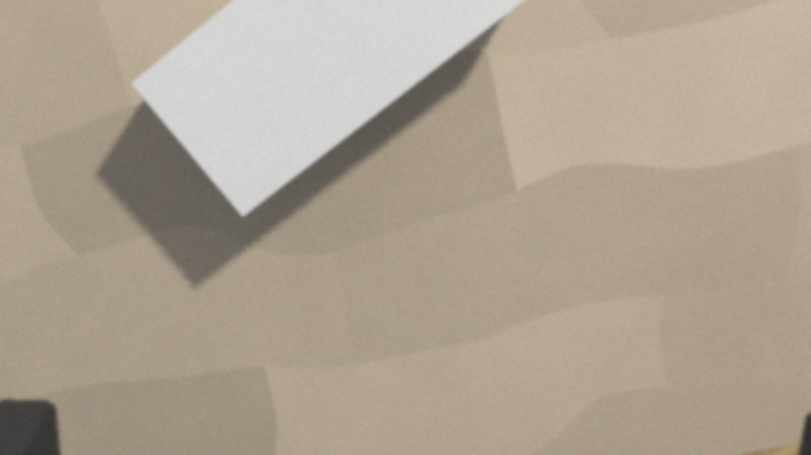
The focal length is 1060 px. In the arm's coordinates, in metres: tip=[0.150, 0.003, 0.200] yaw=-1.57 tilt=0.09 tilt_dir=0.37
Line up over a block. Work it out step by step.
Block: at (343, 25)
Where the gripper would land: (414, 185)
Offset right in the picture ≈ -0.017 m
Offset up in the picture ≈ 0.042 m
Picture right, in the arm's axes = (cos(yaw), sin(yaw)) = (cos(-1.57), sin(-1.57)) = (0.001, -1.000)
Picture up, in the arm's axes = (-sin(yaw), cos(yaw)) = (1.000, 0.001)
Move = offset right × picture right + offset up × picture up = -0.017 × (0.001, -1.000) + 0.042 × (1.000, 0.001) = (0.042, 0.017) m
New position = tip + move = (0.150, 0.003) + (0.042, 0.017) = (0.192, 0.020) m
Length of the move = √(0.042² + 0.017²) = 0.045 m
Lined up before the move (within 0.02 m)? 0.045 ≥ 0.02, so no
